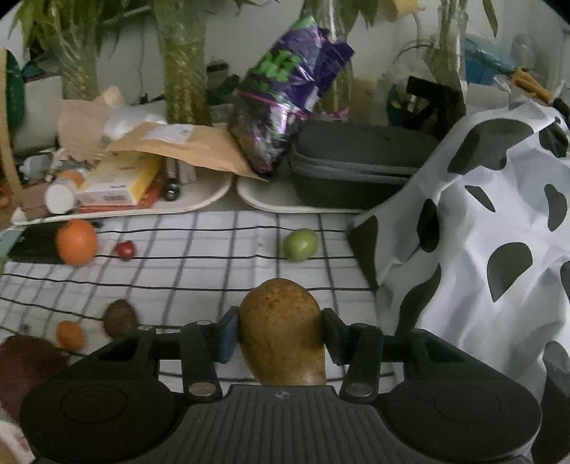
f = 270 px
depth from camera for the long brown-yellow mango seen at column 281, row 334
It's roughly 0.118 m from the lens.
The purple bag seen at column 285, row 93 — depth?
The purple bag seen at column 285, row 93 sits about 0.274 m away.
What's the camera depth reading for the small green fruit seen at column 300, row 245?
0.234 m.
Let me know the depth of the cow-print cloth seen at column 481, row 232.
Its depth is about 0.151 m.
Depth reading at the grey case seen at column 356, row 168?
0.238 m.
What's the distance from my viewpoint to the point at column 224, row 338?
Depth: 0.099 m.
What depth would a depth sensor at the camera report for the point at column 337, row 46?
Depth: 0.253 m.
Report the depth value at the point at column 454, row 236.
0.160 m, roughly.
